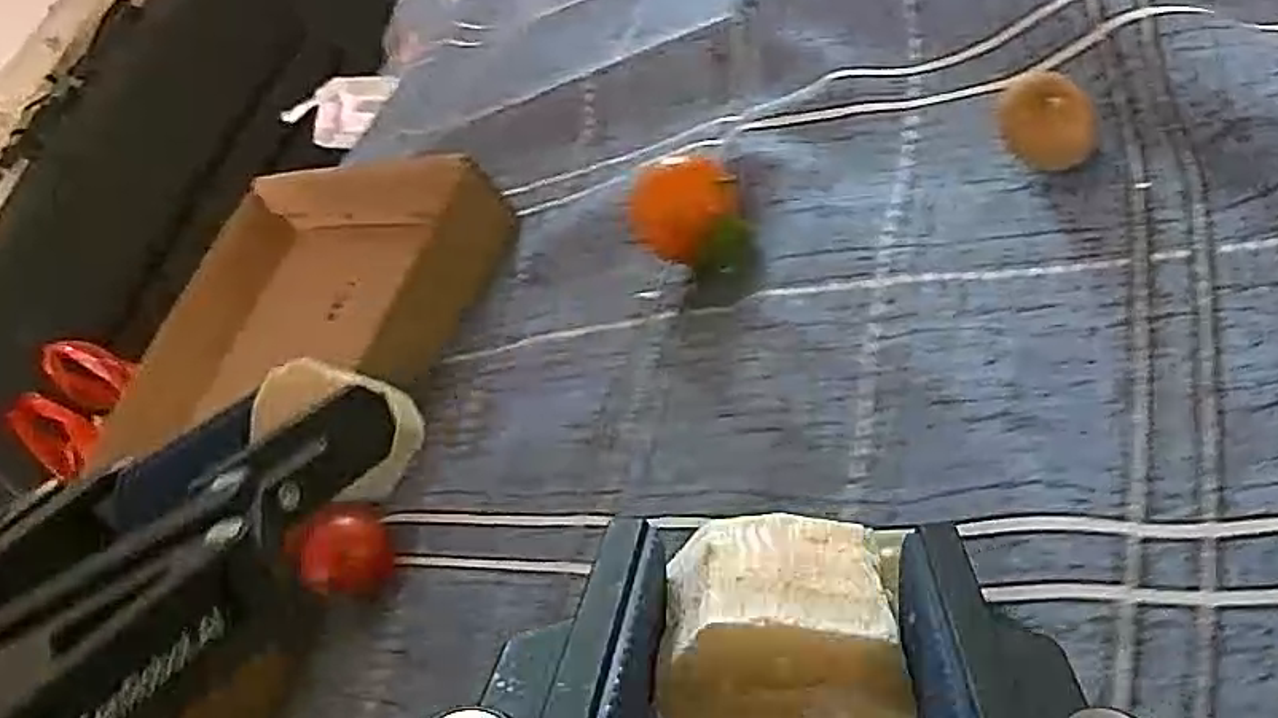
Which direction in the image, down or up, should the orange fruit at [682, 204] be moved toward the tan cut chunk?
down
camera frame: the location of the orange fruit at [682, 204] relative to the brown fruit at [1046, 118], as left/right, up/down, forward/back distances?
left: 9.8 cm, down: 1.8 cm, forward: 4.9 cm
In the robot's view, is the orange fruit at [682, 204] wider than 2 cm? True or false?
true
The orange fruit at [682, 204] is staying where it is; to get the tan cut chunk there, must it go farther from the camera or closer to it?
farther
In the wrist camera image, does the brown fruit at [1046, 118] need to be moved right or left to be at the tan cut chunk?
left
